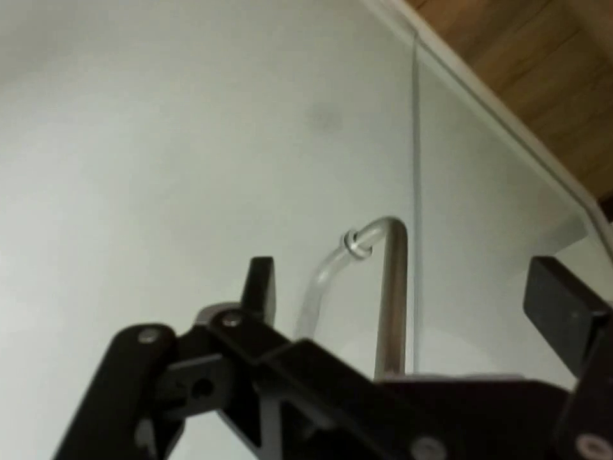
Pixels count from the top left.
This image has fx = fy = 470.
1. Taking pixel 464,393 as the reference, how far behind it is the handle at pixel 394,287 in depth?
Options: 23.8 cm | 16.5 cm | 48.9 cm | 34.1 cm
23.8 cm
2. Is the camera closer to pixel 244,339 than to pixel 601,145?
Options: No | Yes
Yes
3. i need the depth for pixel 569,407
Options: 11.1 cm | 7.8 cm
7.8 cm
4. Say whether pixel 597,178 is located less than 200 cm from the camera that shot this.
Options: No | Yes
Yes
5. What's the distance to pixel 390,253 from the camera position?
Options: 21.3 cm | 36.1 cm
36.1 cm
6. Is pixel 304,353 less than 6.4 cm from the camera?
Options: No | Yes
No
